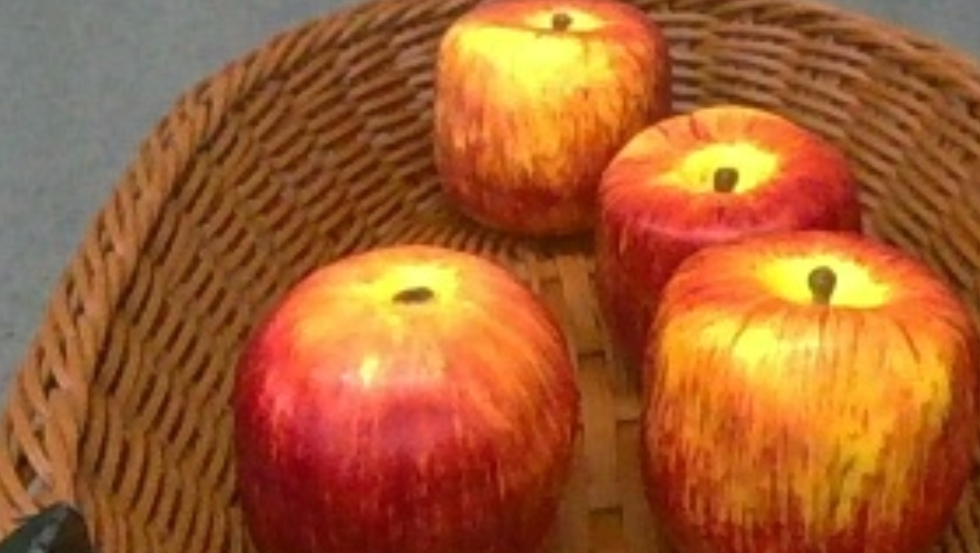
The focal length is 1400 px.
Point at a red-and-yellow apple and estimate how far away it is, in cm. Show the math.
Location: (817, 362)
Edges: (645, 402), (976, 428)
Size in the image = sqrt((976 - 645)^2 + (428 - 402)^2) = 332 px
Physical size ≈ 6.4 cm
Distance = focal length * physical size / size in the image = 1400 * 6.4 / 332 = 27.0 cm
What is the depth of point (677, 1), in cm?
45.2
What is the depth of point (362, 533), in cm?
25.8
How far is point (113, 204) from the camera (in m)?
0.327
